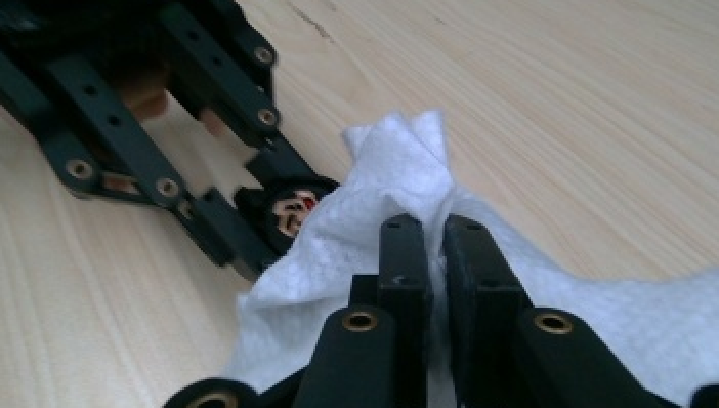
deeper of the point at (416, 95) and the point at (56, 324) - The point at (416, 95)
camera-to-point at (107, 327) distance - 17.8 cm
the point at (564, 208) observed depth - 21.5 cm
